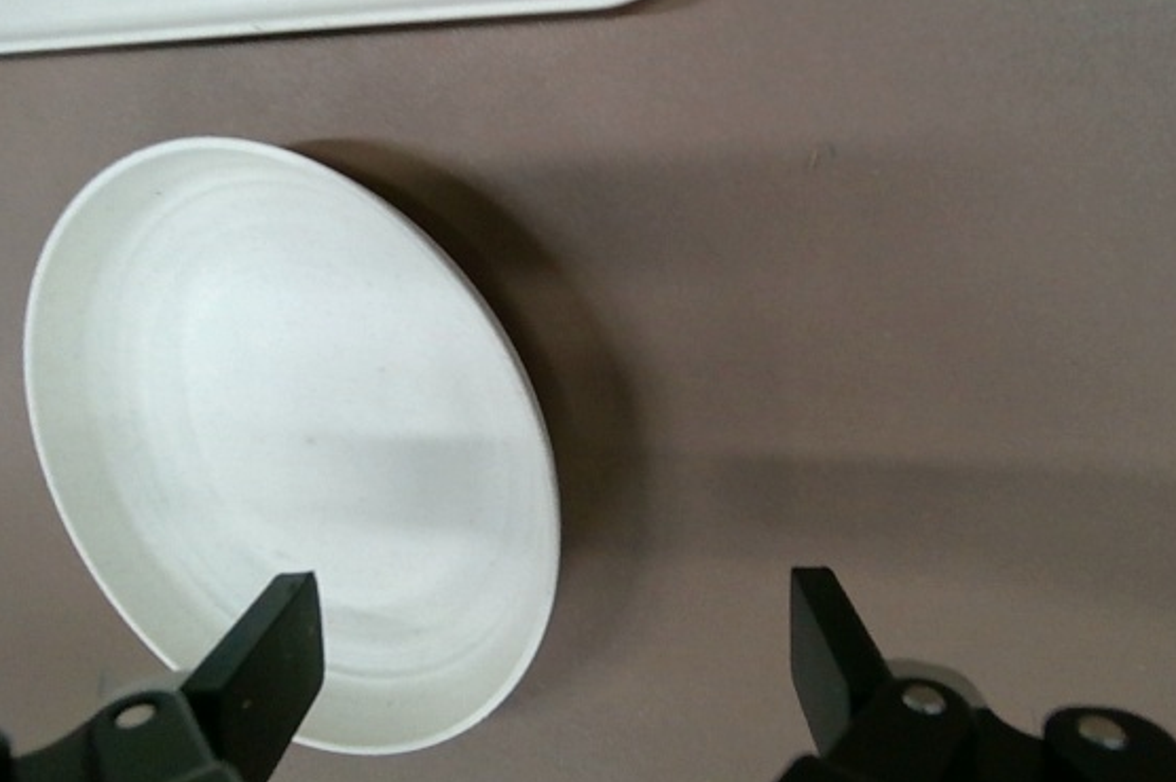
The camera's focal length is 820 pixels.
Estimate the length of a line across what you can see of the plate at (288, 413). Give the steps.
Physical span ≈ 19.4 cm
Edges: (132, 156), (453, 734)
Apparent span = sqrt((453 - 132)^2 + (734 - 156)^2) = 661 px
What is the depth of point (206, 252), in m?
0.261
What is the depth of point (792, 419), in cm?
21.1
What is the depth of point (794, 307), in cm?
20.4
